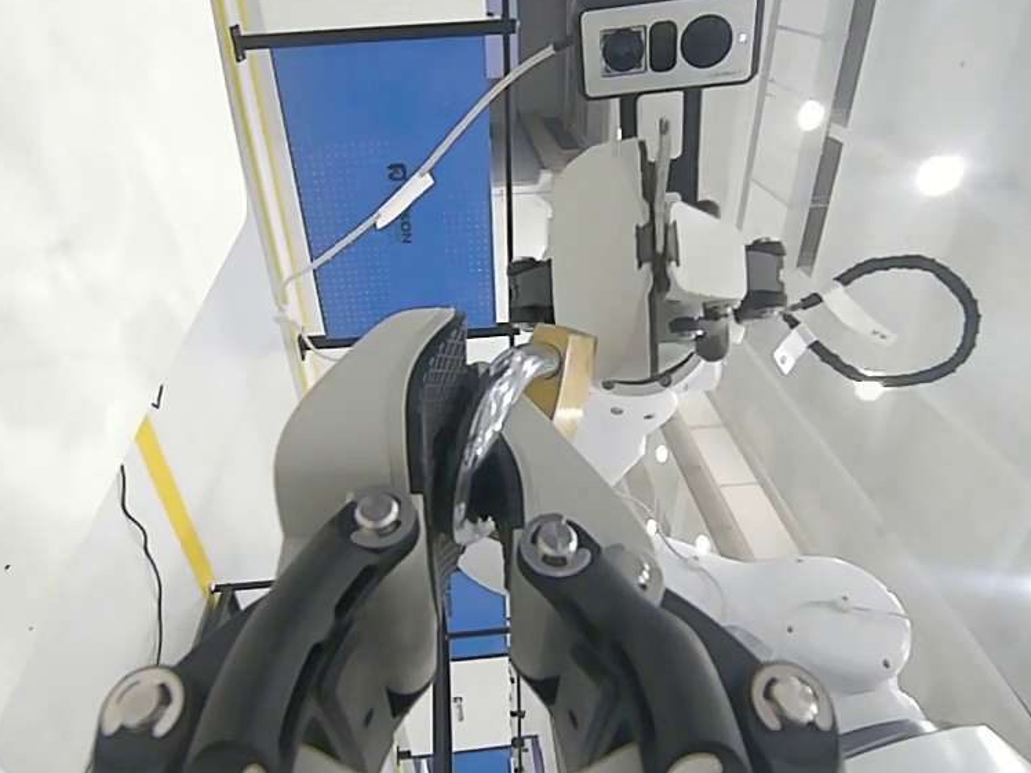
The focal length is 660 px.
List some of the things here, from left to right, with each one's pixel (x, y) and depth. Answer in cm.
- blue partition panel: [360, 119]; 295.4 cm
- round ceiling light: [936, 175]; 430.2 cm

